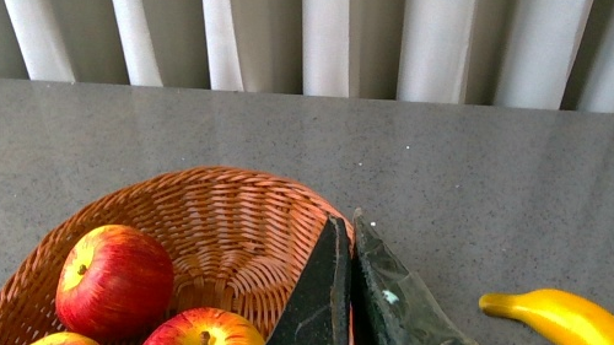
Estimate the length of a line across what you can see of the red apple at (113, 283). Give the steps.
Physical span ≈ 7.4 cm
Opposite edges: (62, 266), (168, 301)
Apparent span = sqrt((168 - 62)^2 + (301 - 266)^2) = 112 px
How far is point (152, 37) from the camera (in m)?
0.642
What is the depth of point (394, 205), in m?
0.481
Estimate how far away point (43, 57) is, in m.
0.682
